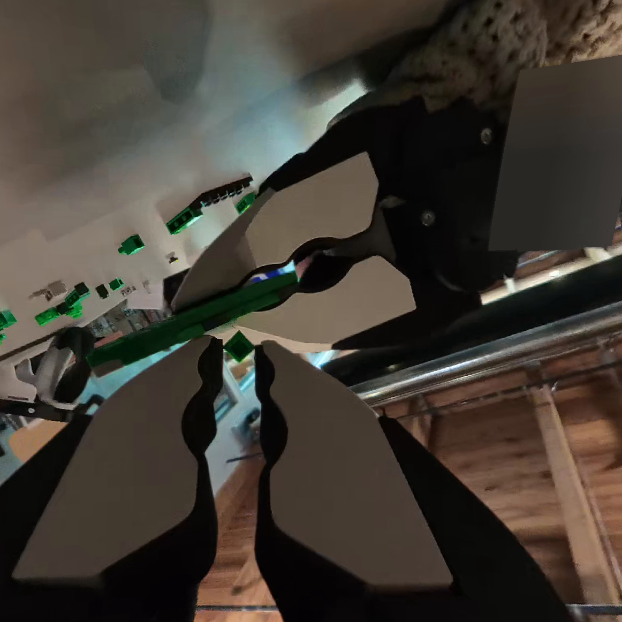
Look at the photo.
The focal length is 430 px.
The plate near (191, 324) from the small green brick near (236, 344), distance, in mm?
~44 millimetres
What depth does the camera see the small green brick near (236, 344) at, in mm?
~159 millimetres
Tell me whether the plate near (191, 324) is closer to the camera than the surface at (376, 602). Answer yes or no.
no
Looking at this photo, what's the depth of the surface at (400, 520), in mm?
~70 millimetres
